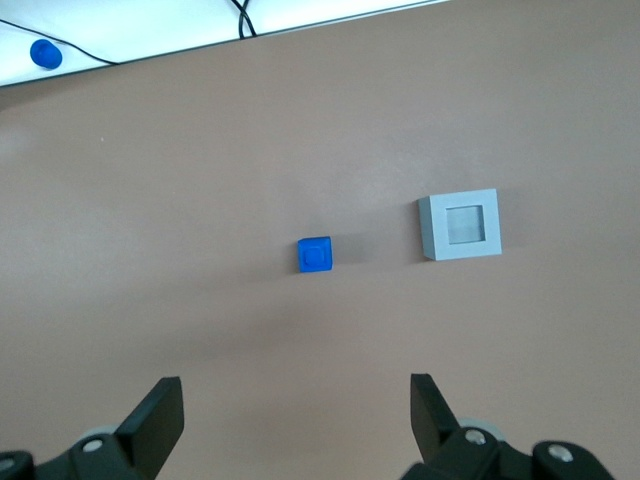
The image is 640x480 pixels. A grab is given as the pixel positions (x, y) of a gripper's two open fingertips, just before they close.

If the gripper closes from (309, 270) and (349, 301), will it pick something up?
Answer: No

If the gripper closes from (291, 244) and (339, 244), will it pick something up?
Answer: Yes

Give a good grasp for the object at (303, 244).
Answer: [[293, 256], [339, 251]]

